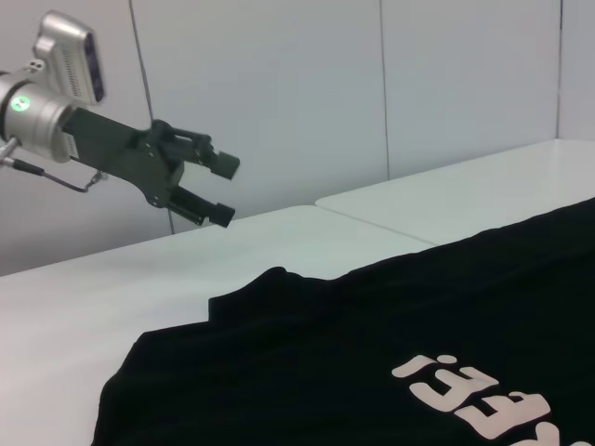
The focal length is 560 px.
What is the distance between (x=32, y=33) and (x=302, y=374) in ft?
1.812

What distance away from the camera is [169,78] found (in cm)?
77.4

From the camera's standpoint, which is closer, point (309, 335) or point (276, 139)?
point (309, 335)

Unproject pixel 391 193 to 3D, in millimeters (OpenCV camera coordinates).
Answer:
(137, -47, 874)

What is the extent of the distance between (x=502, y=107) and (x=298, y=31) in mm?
448

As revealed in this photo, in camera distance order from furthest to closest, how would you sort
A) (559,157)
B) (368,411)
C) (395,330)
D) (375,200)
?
(559,157)
(375,200)
(395,330)
(368,411)

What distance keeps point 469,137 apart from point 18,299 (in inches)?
31.22

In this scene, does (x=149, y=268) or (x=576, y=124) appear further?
(x=576, y=124)

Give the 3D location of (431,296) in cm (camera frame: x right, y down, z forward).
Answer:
(11.4, 6.4, 49.9)

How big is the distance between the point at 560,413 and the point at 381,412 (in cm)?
10.3

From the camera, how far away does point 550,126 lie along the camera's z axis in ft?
3.728

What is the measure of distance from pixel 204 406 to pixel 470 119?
0.826m

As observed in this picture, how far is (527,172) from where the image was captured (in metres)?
0.923

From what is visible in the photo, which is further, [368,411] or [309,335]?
[309,335]

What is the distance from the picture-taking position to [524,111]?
109.4 cm

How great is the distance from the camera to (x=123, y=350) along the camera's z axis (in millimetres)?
466

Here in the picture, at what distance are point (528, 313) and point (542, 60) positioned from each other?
778 mm

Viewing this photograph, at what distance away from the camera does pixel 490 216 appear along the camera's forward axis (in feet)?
2.347

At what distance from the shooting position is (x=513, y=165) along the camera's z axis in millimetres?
979

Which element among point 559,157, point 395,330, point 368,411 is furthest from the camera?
point 559,157

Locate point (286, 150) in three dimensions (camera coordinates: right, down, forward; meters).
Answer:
(-0.026, -0.115, 0.882)

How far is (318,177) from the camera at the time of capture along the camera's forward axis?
92.1 cm

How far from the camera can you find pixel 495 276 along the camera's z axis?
533 millimetres
